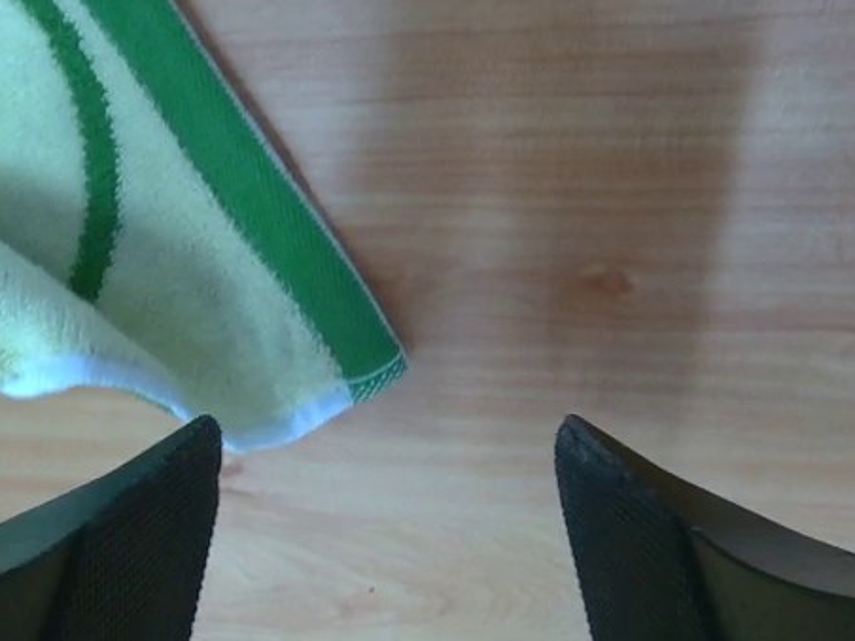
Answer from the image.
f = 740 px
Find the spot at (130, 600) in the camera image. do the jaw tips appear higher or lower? higher
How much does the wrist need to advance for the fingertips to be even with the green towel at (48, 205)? approximately 0.044 metres
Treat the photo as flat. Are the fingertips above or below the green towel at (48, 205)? below
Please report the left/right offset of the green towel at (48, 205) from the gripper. left by 0.075 metres
